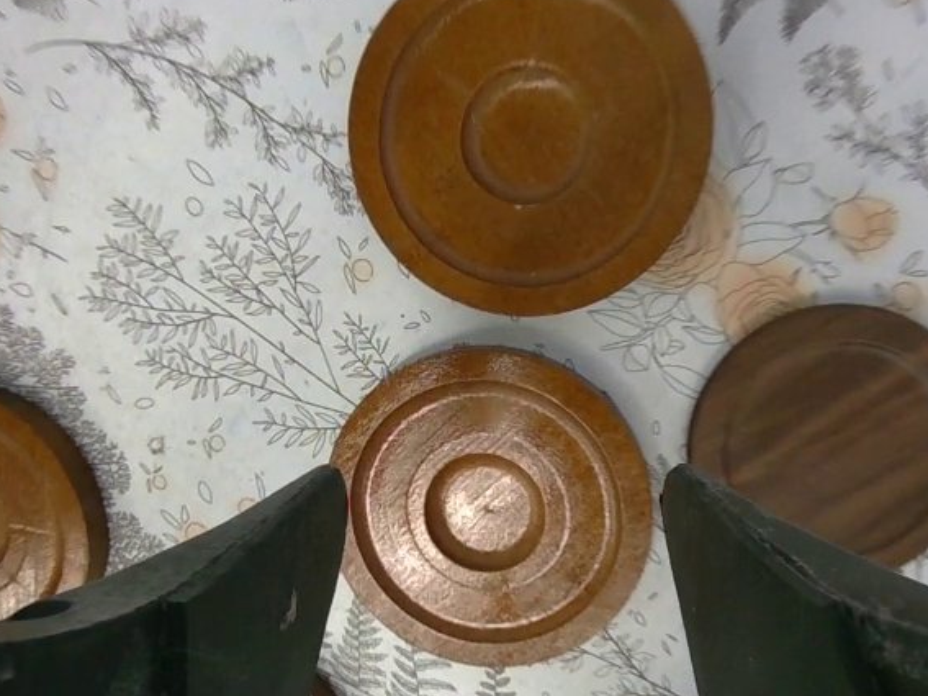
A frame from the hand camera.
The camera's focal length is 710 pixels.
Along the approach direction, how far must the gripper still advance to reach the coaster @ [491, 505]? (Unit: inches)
1.7
